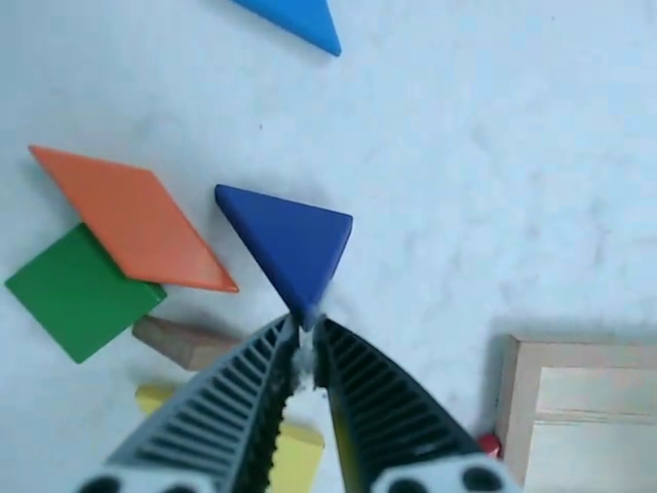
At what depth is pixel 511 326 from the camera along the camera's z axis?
170 mm

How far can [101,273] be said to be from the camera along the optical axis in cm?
14.6

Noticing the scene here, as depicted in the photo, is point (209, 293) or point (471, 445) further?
point (209, 293)

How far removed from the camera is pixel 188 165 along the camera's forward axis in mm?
151

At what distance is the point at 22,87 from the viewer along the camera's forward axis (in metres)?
0.144

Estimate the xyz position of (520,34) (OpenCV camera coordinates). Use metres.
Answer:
(0.063, -0.070, 0.154)

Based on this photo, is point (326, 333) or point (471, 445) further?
point (326, 333)

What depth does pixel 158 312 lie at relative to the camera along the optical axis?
0.158 m

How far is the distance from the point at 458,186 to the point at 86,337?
13.2 cm

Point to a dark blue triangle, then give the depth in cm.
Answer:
(291,240), 13.9 cm

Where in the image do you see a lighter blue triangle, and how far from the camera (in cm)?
(293, 15), 14.0 cm

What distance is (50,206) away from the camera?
0.150 metres

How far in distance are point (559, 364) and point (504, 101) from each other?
9.3cm

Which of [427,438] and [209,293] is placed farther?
[209,293]

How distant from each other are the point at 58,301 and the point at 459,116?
14.3 cm

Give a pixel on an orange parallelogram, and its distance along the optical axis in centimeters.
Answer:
(131, 218), 14.1 centimeters

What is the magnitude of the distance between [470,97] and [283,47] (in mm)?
64

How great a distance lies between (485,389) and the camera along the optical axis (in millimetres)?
174

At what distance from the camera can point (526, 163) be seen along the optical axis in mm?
161

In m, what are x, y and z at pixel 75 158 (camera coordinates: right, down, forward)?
(-0.074, -0.026, 0.136)

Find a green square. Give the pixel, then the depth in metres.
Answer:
(79, 293), 0.147 metres
